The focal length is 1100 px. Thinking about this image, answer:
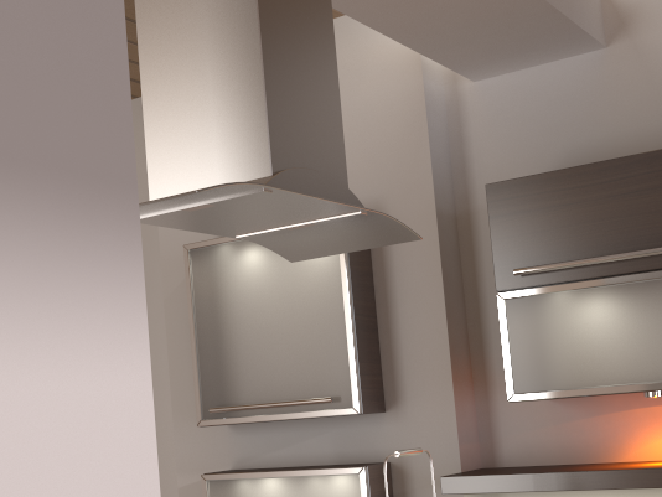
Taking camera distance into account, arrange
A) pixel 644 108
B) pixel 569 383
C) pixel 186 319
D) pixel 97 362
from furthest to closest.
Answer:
pixel 186 319
pixel 644 108
pixel 569 383
pixel 97 362

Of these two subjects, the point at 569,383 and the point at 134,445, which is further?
the point at 569,383

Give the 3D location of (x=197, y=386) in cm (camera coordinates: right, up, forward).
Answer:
(-43, -44, 351)

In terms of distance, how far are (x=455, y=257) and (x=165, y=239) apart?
105 cm

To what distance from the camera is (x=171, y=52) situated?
1.86 meters

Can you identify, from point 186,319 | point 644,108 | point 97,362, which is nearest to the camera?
point 97,362

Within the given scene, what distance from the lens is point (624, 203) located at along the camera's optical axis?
9.48 feet

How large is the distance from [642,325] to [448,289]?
2.13ft

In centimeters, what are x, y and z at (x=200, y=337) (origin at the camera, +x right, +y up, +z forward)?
(-42, -29, 353)

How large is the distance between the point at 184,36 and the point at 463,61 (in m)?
1.55

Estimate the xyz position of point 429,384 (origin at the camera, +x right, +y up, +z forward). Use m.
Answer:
(0.29, -0.41, 3.29)

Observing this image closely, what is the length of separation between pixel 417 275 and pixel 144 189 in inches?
49.4

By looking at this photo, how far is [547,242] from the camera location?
2.98 metres

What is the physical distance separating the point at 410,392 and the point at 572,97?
0.98 m

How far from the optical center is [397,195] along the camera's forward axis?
11.1ft

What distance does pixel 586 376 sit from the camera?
2.90 m

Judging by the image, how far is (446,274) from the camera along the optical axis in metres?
3.33

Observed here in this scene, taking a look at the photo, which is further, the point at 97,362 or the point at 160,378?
the point at 160,378

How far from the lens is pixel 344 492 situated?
322 centimetres

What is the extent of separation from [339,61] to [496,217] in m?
0.82

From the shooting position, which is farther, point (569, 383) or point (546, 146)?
point (546, 146)

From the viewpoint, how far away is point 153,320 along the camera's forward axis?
402cm

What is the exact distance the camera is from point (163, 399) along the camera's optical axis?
3970 millimetres
